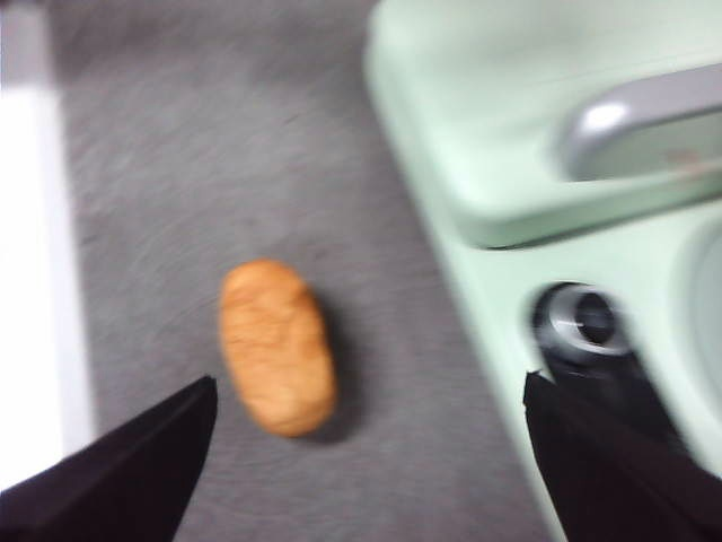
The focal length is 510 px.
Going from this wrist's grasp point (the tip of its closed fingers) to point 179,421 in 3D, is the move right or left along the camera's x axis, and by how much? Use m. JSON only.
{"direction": "left", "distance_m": 0.039}

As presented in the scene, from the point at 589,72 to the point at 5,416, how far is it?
0.367 m

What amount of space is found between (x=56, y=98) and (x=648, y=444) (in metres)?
0.419

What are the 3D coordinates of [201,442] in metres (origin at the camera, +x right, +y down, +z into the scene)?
(-0.037, 0.038, 0.112)

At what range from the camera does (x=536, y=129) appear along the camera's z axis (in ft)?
0.851

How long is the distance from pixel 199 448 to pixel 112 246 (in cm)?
24.9

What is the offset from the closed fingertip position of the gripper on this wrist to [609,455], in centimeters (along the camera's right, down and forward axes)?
(3.9, 0.1, -3.9)

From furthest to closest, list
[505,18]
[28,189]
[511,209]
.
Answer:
[28,189], [505,18], [511,209]

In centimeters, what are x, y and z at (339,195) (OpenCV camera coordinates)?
(-2.1, -4.9, 34.3)

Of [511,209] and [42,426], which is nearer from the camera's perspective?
[511,209]

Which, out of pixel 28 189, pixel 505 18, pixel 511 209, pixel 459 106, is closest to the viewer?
pixel 511 209

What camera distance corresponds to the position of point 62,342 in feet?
0.963

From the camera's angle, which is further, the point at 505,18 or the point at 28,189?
the point at 28,189

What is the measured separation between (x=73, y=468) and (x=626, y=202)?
260 mm

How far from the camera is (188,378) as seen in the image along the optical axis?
28.8cm

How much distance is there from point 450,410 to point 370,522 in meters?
0.072

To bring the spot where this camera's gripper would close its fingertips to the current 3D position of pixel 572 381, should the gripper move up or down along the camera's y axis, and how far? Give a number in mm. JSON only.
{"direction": "down", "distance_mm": 23}

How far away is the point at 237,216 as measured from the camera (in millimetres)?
333

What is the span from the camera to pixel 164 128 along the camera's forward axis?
0.359m

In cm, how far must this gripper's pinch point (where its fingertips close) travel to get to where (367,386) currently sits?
17.1

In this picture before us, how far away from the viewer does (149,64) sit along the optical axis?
15.10 inches

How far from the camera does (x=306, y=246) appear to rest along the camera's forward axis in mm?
326

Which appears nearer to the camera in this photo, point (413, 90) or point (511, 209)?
point (511, 209)

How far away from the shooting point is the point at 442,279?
32.0 cm

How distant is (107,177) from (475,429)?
0.929ft

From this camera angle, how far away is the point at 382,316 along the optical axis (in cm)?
30.8

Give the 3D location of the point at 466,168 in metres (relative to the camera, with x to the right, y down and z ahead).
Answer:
(0.048, -0.050, 0.252)
